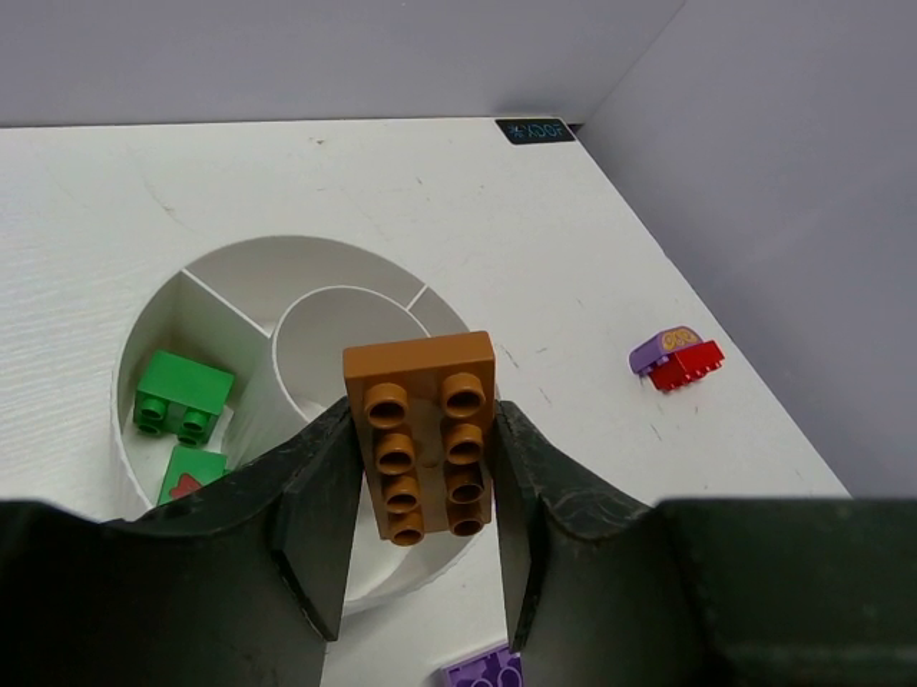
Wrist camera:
Would it be incorrect to say the red lego at column 685, row 365 sits farther from the lens than the green brick at column 182, row 394? -> No
If the red lego at column 685, row 365 and the green brick at column 182, row 394 were both pushed leftward across the camera's view, which of the green brick at column 182, row 394 or the red lego at column 685, row 365 would be in the lead? -> The green brick
Should a gripper that must stay clear of the purple brick at column 651, row 354 avoid moving left from the green brick at column 182, row 394, as seen by the camera? -> No
